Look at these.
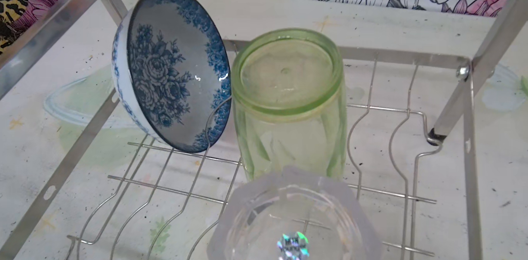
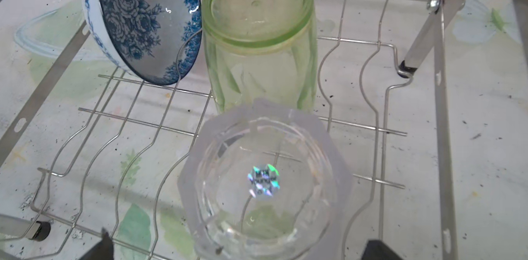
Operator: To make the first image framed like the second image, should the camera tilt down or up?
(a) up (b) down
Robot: b
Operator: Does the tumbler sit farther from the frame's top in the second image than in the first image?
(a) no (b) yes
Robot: a
